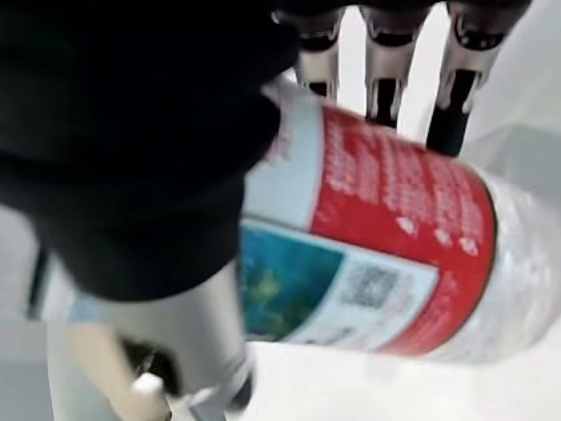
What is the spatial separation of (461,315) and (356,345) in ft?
0.092

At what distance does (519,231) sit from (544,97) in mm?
62

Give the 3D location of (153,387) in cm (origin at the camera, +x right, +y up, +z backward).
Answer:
(-2.3, -3.2, -7.8)

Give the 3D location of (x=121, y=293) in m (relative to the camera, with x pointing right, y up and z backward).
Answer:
(-0.025, -0.013, -0.067)

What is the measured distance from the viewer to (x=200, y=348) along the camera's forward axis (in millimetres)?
76

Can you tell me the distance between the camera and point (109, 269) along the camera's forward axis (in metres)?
0.064

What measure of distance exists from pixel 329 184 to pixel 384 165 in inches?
0.62

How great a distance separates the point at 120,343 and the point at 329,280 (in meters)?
0.042

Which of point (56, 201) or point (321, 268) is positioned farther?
point (321, 268)

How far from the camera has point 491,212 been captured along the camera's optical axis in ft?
0.344

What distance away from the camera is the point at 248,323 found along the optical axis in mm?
90

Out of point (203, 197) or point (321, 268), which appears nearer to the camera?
point (203, 197)

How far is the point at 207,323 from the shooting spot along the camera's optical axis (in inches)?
2.92

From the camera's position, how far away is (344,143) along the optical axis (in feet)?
0.297

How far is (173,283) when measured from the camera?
2.65 inches

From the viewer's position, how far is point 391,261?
9.1 cm

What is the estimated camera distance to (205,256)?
0.222ft

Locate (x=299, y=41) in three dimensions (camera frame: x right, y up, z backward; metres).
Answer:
(0.003, 0.025, -0.064)

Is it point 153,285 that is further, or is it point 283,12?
point 283,12

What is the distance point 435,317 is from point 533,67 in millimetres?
106
